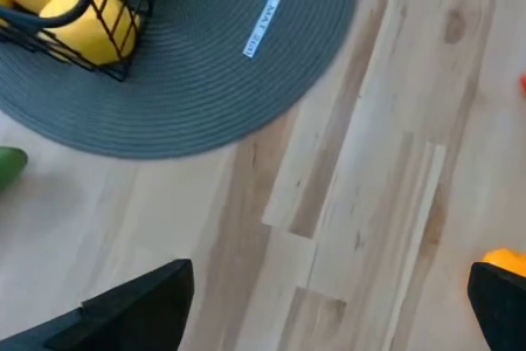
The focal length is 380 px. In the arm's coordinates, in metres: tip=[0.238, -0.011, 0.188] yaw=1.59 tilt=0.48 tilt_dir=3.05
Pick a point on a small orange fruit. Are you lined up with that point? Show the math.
Small orange fruit: pixel (517, 262)
Spot straight below the gripper: (305, 269)
Gap right in the image ~ 0.154 m
Gap up in the image ~ 0.005 m
Image right, in the arm's axes = (cos(yaw), sin(yaw)) = (cos(1.59), sin(1.59)) = (-0.019, 1.000)
Image up, in the arm's axes = (-sin(yaw), cos(yaw)) = (-1.000, -0.019)
Move = gap right * image right + gap up * image up = 0.154 * (-0.019, 1.000) + 0.005 * (-1.000, -0.019) = (-0.008, 0.154) m
Target = tip + move = (0.238, -0.011) + (-0.008, 0.154) = (0.230, 0.143) m
Length of the move = sqrt((-0.008)**2 + 0.154**2) = 0.154 m
Lined up (within 0.02 m)? 0.154 >= 0.02, so no
